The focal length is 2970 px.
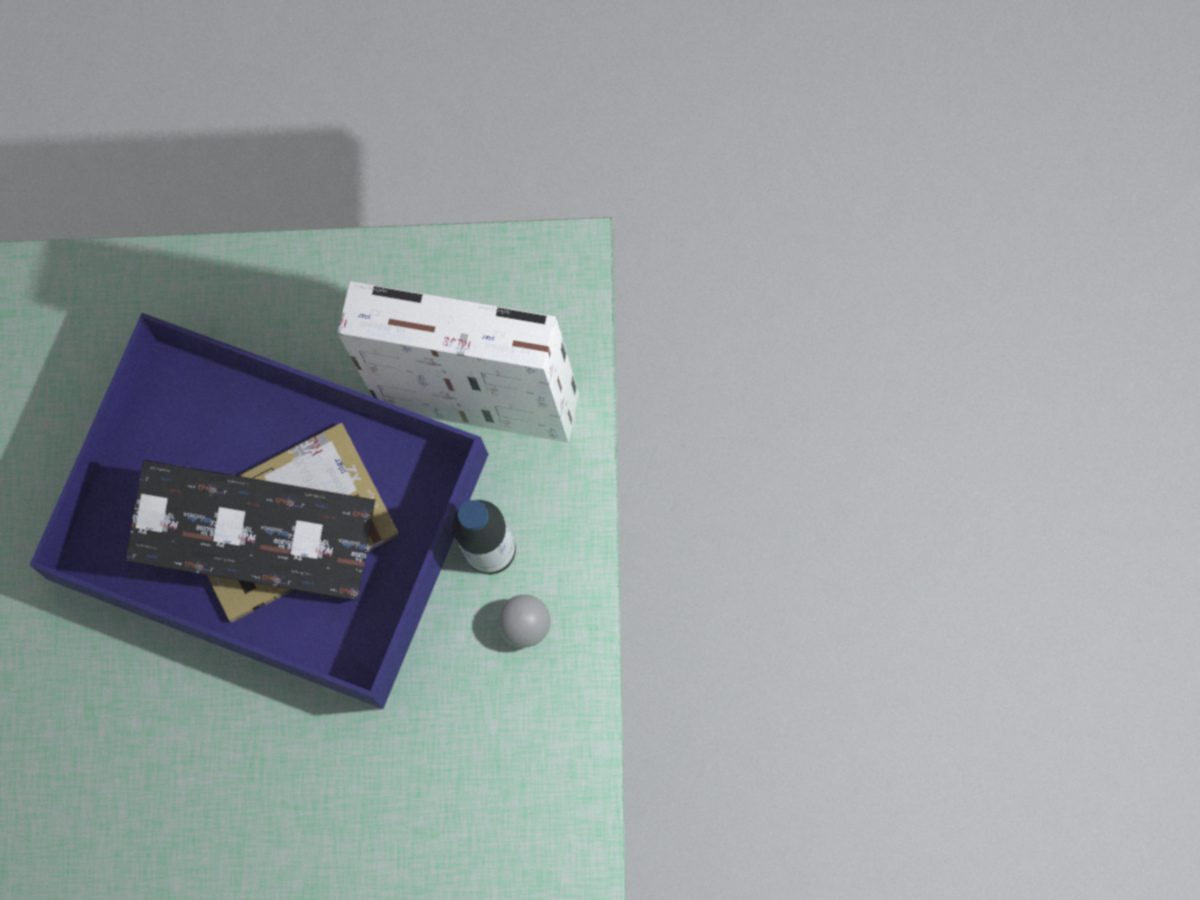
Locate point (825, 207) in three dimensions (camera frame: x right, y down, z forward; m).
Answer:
(0.302, -0.325, 3.978)

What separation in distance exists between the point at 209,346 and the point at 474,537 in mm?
395

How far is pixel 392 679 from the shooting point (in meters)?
3.16

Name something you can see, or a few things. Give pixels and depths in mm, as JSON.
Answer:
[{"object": "box", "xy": [250, 530], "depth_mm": 3164}, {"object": "bottle", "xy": [484, 536], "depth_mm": 3069}]

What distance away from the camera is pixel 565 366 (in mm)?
3099

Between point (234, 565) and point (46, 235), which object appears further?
point (46, 235)

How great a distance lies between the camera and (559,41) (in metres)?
4.07

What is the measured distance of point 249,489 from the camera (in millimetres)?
3163

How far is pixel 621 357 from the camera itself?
3947 mm

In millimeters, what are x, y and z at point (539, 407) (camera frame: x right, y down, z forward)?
(-63, -44, 3104)

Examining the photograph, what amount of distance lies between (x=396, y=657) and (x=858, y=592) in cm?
89.2

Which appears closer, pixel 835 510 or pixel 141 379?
pixel 141 379

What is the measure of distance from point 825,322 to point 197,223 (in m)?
0.86

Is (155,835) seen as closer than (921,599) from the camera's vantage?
Yes

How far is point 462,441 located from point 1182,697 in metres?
1.11

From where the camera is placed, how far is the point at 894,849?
3.76 meters

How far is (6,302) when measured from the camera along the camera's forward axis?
331.9 centimetres

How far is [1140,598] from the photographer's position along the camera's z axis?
3.81 m
